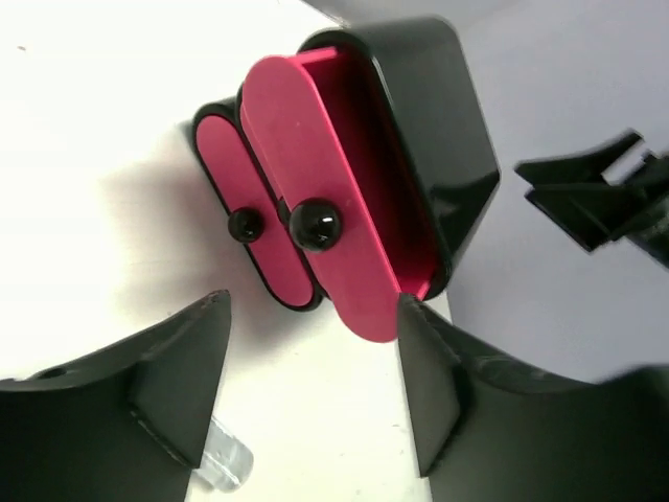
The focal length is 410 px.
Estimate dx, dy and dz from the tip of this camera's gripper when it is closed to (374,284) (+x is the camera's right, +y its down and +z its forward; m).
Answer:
(0.033, 0.001, 0.088)

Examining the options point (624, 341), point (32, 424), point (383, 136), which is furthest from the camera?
point (624, 341)

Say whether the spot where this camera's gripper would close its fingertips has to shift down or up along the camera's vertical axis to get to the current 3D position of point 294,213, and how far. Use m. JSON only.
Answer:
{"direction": "up", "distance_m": 0.039}

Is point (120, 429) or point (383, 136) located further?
point (383, 136)

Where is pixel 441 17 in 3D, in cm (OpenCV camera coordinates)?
(18.5, -38.2, 65.4)

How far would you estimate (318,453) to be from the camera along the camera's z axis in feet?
1.352

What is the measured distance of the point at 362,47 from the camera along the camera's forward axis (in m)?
0.245

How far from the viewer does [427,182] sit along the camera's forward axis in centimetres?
27.1

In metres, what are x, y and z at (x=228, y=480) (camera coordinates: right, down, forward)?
(-0.077, 0.178, 0.321)

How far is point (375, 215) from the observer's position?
0.933 feet

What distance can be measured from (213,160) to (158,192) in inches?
2.10

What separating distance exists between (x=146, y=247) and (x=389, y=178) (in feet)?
0.608

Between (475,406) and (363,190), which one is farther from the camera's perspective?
(363,190)

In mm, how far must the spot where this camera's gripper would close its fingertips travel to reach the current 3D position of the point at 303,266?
198

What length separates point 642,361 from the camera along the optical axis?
60.1 centimetres

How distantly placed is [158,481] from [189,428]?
19mm

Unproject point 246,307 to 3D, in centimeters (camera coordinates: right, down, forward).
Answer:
(-7.2, 4.8, 37.0)

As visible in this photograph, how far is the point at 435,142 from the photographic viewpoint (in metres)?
0.294

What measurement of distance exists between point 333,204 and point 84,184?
18.1 cm

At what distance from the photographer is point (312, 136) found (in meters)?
0.213

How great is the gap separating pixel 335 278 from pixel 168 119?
0.206 meters

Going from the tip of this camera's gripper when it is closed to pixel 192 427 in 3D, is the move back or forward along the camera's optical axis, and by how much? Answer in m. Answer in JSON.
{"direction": "back", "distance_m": 0.039}

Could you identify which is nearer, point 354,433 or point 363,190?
point 363,190

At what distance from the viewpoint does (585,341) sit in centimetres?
64.1

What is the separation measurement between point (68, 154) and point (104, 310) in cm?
10.8

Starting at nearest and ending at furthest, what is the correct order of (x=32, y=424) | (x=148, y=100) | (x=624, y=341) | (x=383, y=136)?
(x=32, y=424) → (x=383, y=136) → (x=148, y=100) → (x=624, y=341)

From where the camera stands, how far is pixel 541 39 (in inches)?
24.97
